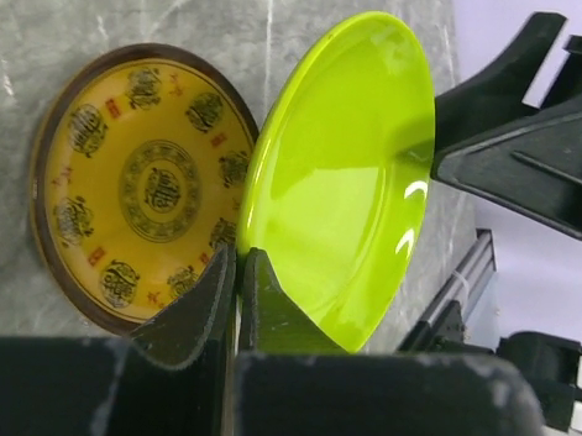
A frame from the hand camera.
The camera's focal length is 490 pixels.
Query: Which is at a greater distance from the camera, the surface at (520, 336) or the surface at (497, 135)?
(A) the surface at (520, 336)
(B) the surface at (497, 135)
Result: (A) the surface at (520, 336)
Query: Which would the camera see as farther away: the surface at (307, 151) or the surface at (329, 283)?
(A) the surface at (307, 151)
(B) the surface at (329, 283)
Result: (B) the surface at (329, 283)
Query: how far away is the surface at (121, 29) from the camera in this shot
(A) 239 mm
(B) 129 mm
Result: (A) 239 mm
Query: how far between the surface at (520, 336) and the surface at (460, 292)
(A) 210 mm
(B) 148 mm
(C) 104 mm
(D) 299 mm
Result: (B) 148 mm
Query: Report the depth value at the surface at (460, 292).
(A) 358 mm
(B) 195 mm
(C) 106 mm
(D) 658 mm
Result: (D) 658 mm
